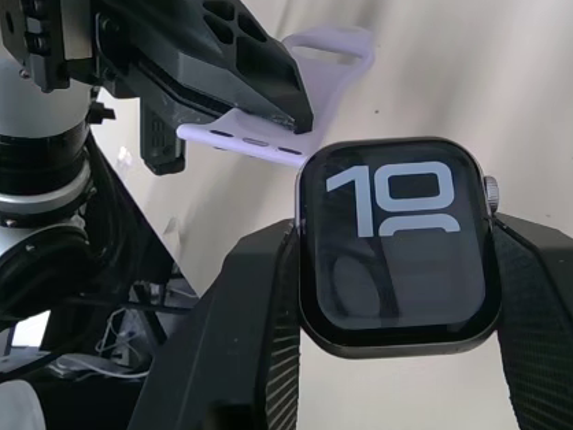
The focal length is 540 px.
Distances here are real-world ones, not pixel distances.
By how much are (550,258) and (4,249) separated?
1.022 feet

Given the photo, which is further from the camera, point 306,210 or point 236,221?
point 236,221

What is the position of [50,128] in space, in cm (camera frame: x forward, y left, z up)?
(28.1, 11.9, 4.5)

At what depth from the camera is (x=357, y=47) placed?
21.9 cm

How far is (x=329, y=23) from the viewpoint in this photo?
28.5 centimetres

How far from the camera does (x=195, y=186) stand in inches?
15.42

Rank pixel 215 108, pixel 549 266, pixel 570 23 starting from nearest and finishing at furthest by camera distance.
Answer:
pixel 549 266, pixel 215 108, pixel 570 23

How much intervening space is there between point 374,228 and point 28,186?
260 mm

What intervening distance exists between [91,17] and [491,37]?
0.138 meters

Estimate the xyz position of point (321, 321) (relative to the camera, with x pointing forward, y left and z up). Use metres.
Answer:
(0.091, -0.006, -0.018)

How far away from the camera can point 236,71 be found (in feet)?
0.402

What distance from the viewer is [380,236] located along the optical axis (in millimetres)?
94

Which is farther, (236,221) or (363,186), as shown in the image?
(236,221)

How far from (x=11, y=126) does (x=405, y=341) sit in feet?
0.815

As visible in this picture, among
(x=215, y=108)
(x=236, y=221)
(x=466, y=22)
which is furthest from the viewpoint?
(x=236, y=221)

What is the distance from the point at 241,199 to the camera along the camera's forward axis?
1.085 ft

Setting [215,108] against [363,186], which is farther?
[215,108]

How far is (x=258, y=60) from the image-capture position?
128mm

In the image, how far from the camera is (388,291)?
90 millimetres

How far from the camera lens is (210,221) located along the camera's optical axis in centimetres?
36.2

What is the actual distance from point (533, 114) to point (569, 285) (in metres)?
0.124

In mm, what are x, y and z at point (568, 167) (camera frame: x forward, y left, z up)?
(160, -88, 15)

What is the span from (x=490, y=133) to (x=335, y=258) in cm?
11.8
